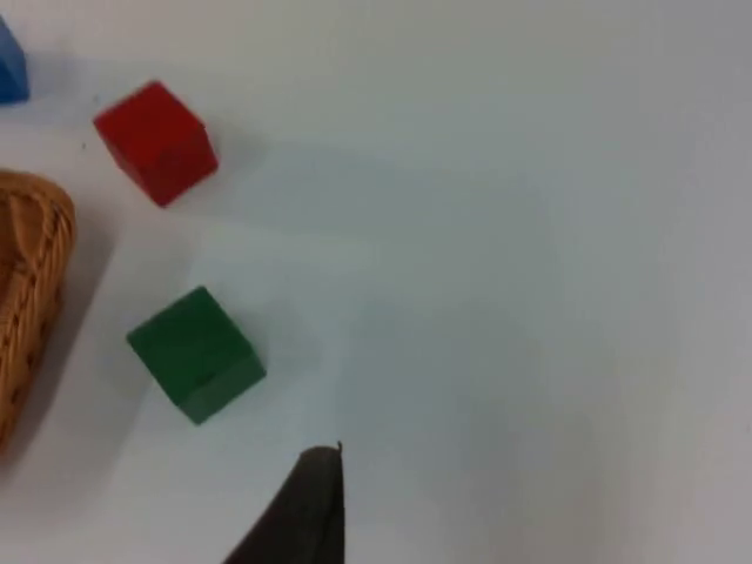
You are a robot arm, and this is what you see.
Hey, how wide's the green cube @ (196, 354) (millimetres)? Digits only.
48

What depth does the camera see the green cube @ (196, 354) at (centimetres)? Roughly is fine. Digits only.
37

